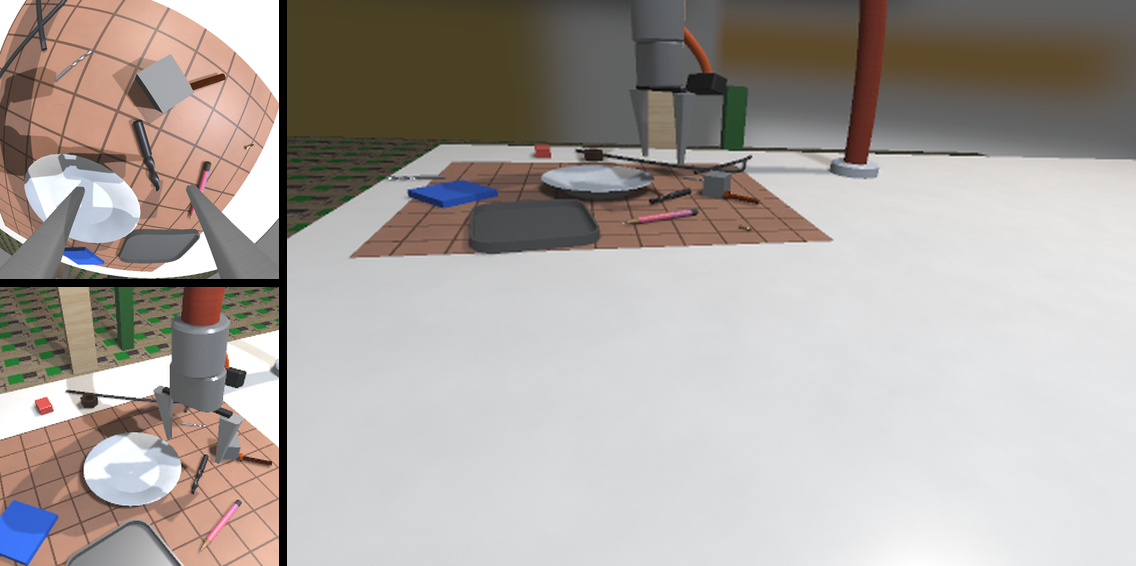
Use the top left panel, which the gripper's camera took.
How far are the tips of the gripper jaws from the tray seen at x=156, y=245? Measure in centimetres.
The distance from the fingertips to the tray seen at x=156, y=245 is 19.6cm.
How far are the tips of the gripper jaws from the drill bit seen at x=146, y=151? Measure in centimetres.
The distance from the fingertips to the drill bit seen at x=146, y=151 is 4.7cm.
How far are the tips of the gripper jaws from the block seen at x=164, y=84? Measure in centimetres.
The distance from the fingertips to the block seen at x=164, y=84 is 8.6cm.
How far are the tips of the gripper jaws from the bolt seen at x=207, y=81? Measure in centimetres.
The distance from the fingertips to the bolt seen at x=207, y=81 is 12.5cm.
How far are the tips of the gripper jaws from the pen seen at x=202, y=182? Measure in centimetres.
The distance from the fingertips to the pen seen at x=202, y=182 is 10.4cm.
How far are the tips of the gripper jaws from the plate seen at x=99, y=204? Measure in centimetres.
The distance from the fingertips to the plate seen at x=99, y=204 is 9.0cm.
